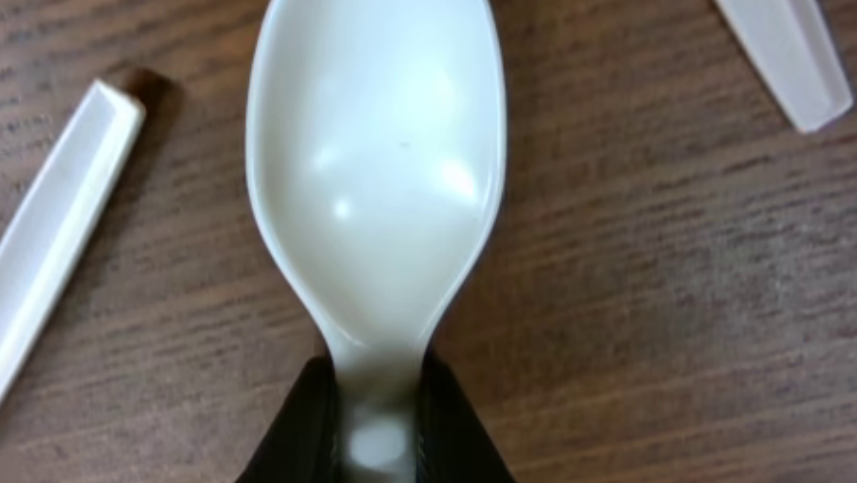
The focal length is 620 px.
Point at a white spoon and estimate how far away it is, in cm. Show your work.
Location: (375, 95)
Endpoints: (252, 204), (498, 204)
Size in the image = 498 − 252 = 246 px
Physical size ≈ 3.3 cm
Depth = focal length × physical size / size in the image = 620 × 3.3 / 246 = 8.3 cm
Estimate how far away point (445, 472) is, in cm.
6.1
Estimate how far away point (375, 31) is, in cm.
7.5
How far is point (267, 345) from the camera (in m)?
0.096
